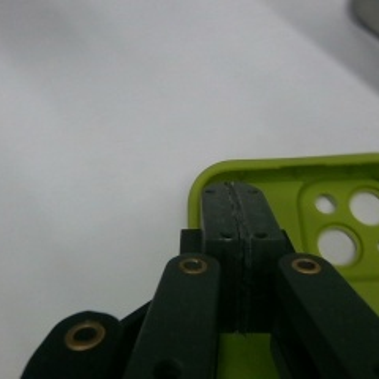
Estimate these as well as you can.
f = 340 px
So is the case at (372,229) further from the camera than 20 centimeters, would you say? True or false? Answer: false
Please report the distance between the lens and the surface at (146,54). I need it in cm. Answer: 15.7 centimeters
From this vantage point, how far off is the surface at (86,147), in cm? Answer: 14.0 centimeters
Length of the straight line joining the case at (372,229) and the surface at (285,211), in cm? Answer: 3.6 centimeters
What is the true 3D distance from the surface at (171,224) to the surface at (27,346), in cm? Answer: 6.1 centimeters
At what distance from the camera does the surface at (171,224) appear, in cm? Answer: 12.3 centimeters
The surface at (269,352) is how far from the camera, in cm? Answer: 8.8 centimeters
